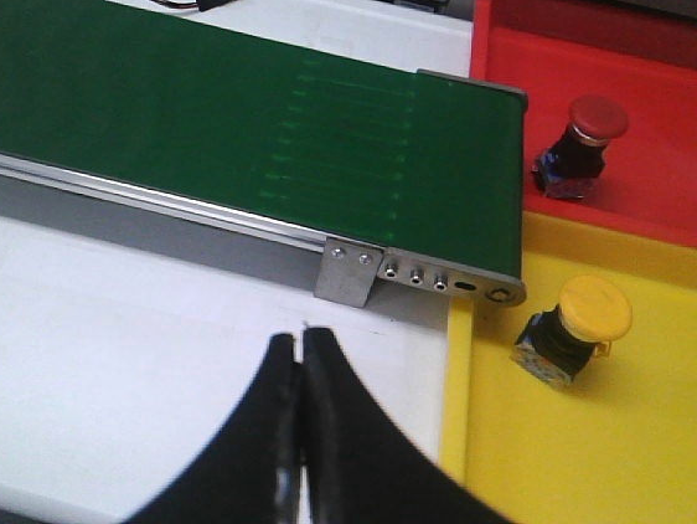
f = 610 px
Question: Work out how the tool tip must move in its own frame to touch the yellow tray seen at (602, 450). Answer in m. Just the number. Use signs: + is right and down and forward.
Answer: (+0.171, +0.181, +0.186)

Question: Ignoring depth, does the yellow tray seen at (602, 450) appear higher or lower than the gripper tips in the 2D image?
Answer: lower

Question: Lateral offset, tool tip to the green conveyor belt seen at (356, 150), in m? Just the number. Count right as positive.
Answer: +0.032

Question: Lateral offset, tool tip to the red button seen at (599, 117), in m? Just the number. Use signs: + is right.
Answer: +0.192

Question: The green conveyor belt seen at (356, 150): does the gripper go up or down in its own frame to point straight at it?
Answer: down

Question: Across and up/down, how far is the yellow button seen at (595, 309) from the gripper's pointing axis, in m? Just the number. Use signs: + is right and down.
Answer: (+0.150, +0.088)

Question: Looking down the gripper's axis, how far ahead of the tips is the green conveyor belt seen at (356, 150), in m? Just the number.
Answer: 0.270

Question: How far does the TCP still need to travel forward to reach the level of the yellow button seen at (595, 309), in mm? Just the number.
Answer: 183

